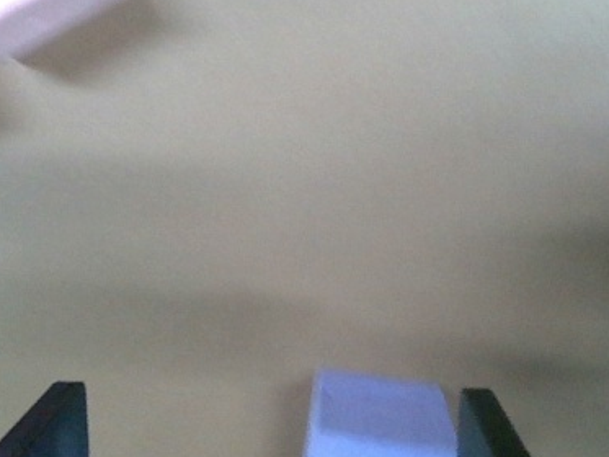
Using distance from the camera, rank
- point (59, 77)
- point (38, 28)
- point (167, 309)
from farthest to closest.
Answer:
point (167, 309)
point (59, 77)
point (38, 28)

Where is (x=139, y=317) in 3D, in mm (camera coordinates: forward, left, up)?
(313, 80, -43)

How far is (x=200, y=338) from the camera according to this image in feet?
1.027

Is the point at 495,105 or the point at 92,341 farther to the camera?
the point at 92,341

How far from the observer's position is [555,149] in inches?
11.02

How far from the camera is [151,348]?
1.038 ft

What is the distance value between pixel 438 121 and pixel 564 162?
0.060 metres

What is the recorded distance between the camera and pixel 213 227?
0.300m

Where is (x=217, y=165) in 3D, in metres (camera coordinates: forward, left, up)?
(0.293, 0.040, 0.029)

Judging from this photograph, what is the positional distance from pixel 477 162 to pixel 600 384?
123mm

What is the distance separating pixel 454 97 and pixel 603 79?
6.5 centimetres

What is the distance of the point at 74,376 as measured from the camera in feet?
1.061

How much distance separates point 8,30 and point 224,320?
0.160m

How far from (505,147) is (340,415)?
138 millimetres

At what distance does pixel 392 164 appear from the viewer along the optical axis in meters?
0.287

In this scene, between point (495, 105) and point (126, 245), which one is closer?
point (495, 105)

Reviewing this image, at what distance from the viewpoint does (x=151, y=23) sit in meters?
0.281

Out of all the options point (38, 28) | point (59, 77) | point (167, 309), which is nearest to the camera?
point (38, 28)

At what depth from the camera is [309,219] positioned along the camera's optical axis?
296 mm

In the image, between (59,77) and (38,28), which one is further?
(59,77)

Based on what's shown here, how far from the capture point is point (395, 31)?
273 millimetres

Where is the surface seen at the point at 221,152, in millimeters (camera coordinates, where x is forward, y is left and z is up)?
(292, 38, 35)
